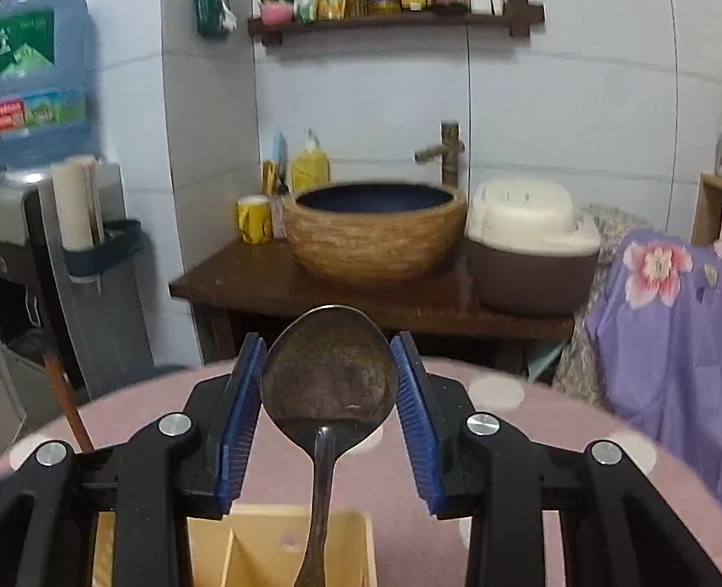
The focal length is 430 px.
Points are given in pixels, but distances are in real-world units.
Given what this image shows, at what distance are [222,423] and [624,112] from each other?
1.16m

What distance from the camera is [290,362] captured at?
0.10m

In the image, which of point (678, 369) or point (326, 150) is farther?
point (326, 150)

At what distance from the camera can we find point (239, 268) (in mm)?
908

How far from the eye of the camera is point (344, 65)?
0.99 metres

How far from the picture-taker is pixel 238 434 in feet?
0.28

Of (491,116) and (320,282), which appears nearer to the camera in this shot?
(320,282)

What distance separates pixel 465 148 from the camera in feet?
3.33

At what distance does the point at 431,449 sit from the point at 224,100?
3.473ft

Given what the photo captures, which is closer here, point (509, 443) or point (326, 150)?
point (509, 443)

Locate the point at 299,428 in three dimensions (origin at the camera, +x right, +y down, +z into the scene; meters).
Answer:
(-0.015, 0.034, 0.103)

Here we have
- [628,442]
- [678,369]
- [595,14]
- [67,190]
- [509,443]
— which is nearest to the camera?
[509,443]

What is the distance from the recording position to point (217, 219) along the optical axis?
0.98m

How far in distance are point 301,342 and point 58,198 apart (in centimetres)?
77.5

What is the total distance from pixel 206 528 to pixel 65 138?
2.789 ft

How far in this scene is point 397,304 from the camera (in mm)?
731

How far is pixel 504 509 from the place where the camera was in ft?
0.20

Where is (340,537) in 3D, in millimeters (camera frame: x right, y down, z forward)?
(-8, 129, 196)

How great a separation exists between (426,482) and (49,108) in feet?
3.01

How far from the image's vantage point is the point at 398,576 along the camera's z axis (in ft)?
0.95

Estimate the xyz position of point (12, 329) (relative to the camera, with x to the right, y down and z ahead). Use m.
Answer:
(-0.857, 0.124, 0.792)

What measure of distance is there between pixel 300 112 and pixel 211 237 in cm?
42.2

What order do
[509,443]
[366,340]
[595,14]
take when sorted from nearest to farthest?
[509,443]
[366,340]
[595,14]
